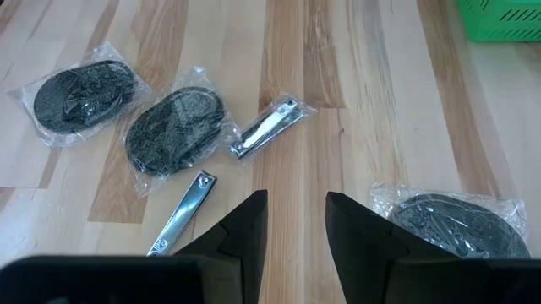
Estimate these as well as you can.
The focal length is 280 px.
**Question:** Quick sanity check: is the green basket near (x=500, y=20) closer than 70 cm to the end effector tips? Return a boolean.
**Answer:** true

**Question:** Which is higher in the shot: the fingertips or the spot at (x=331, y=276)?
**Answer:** the fingertips

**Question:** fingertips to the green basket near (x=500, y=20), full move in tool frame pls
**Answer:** right 21.0 cm; up 8.3 cm; forward 19.5 cm

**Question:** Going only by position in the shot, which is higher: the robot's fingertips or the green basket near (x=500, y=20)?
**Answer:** the green basket near (x=500, y=20)

